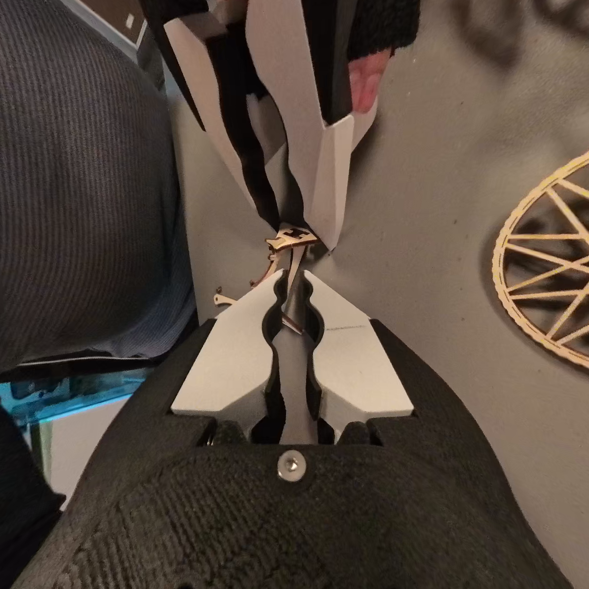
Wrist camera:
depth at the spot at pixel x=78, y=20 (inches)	8.0
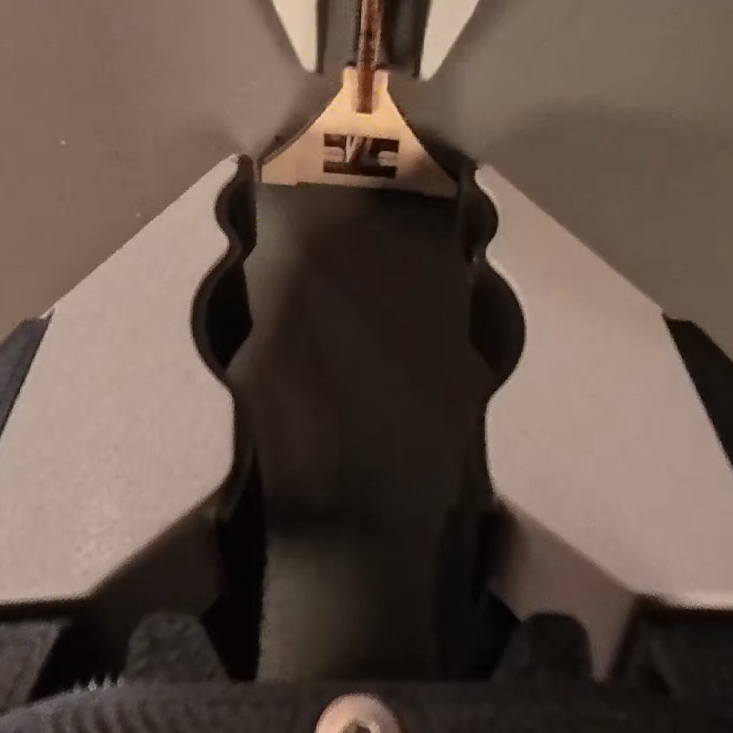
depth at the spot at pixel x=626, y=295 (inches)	3.9
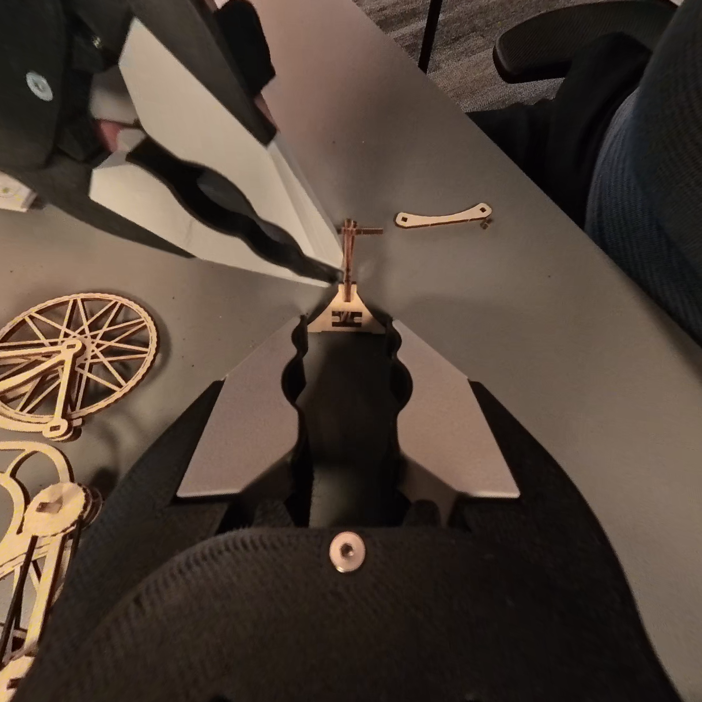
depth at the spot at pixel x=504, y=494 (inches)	2.5
